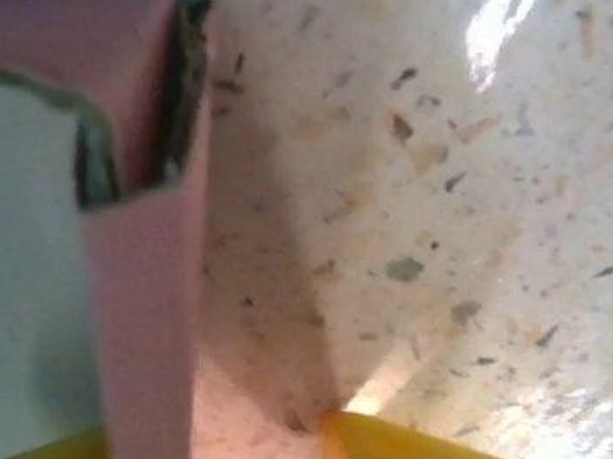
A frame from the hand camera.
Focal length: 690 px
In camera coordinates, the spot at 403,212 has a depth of 0.07 meters.
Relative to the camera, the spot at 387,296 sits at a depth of 0.08 meters.
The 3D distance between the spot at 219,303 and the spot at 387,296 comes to 0.02 meters.
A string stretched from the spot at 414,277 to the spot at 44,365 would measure 0.04 meters.
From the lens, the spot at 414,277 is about 0.08 meters away.
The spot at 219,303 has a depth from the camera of 0.08 meters.
